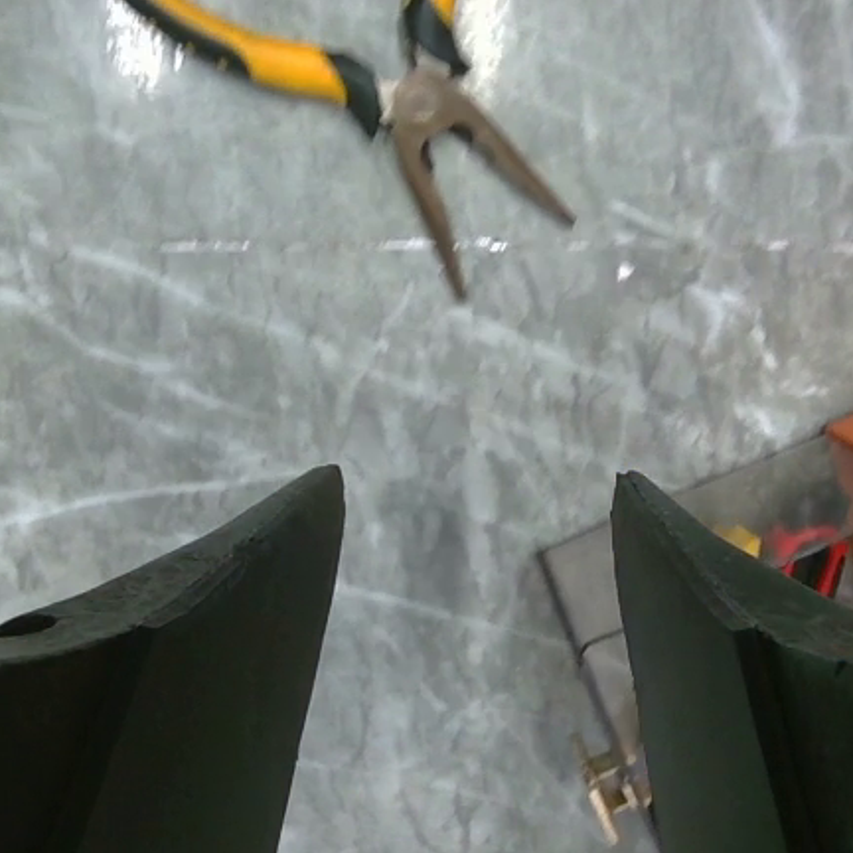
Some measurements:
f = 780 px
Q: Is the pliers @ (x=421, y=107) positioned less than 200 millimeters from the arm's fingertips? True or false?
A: true
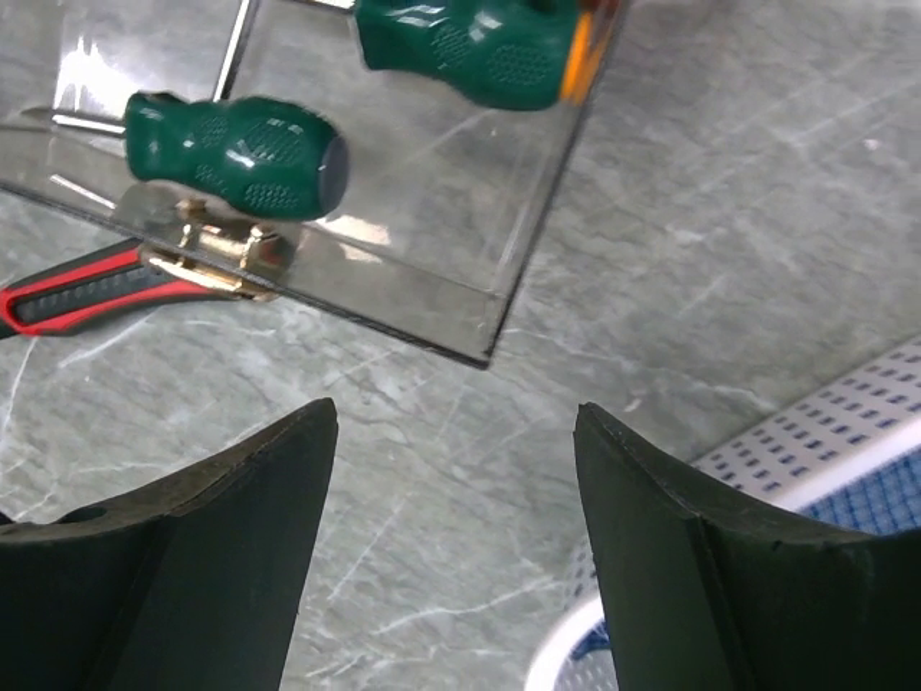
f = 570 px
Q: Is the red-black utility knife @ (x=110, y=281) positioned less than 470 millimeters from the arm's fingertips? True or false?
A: true
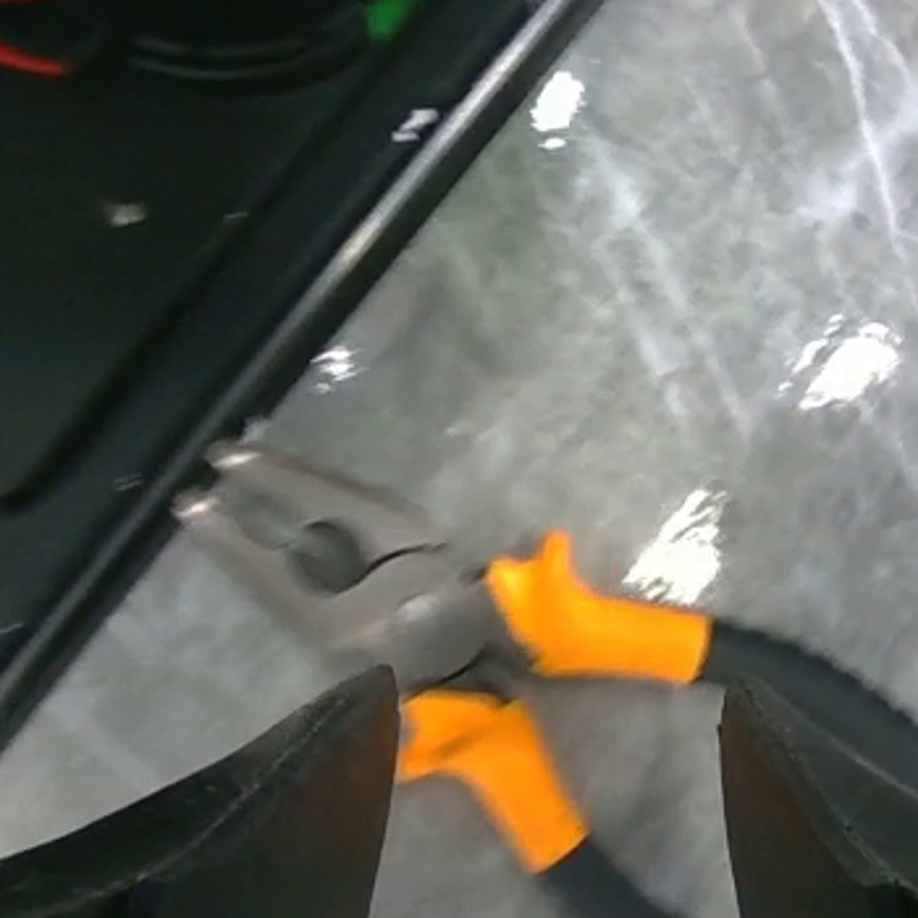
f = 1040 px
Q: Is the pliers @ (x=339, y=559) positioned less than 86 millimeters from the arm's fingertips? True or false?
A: true
